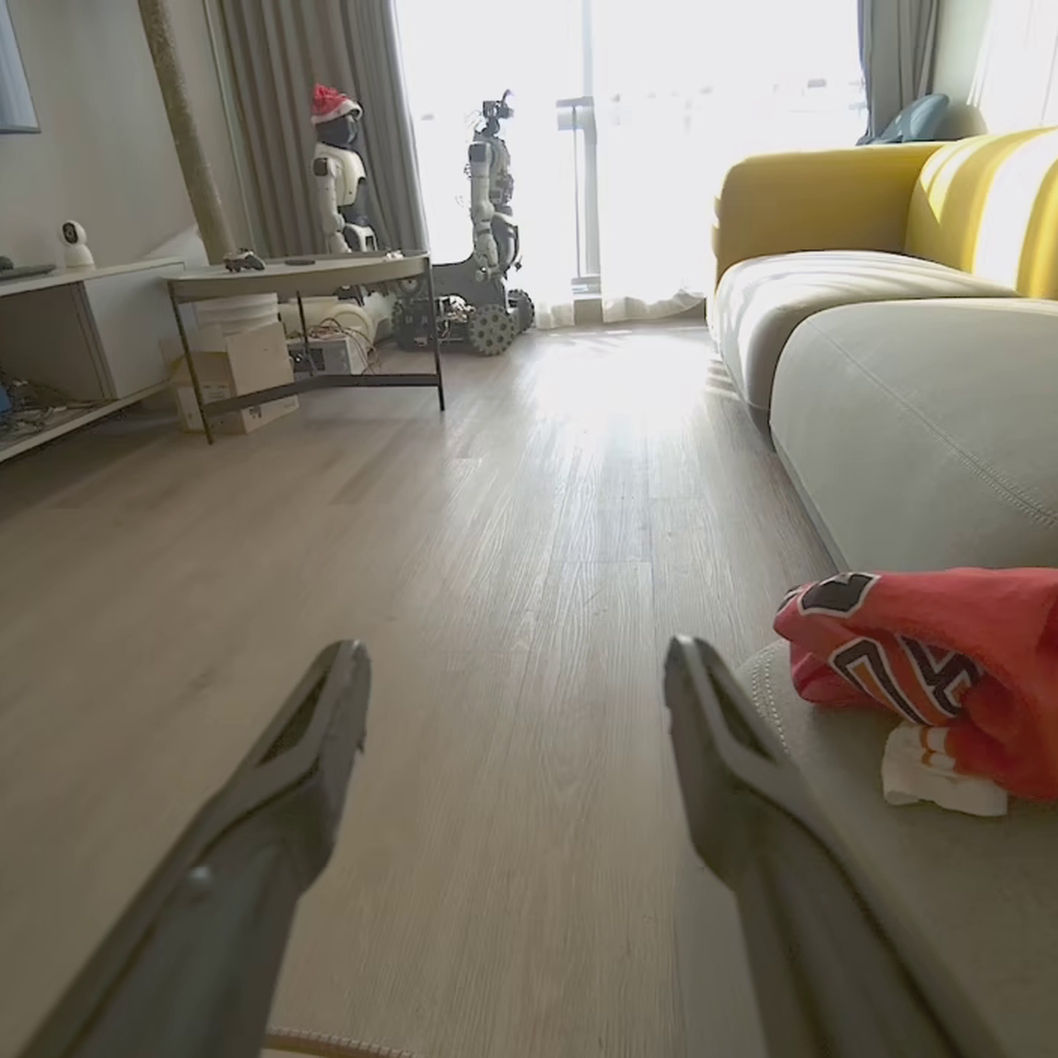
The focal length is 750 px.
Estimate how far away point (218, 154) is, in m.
3.281
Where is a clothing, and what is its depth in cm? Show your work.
Position in the image: (1049, 664)
Endpoints: (1006, 788), (1009, 569)
Apparent size = sqrt((1009 - 1006)**2 + (788 - 569)**2) = 219 px
Physical size ~ 8.4 cm
Distance = focal length * physical size / apparent size = 750 * 8.4 / 219 = 28.8 cm
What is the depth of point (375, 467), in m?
1.982
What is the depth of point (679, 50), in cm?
335.5
